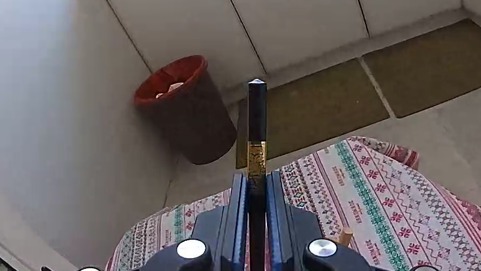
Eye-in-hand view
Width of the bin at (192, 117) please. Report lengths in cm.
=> Around 22.8 cm
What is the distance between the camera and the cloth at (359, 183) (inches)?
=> Around 18.4 in
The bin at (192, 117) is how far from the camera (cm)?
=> Around 100.0 cm
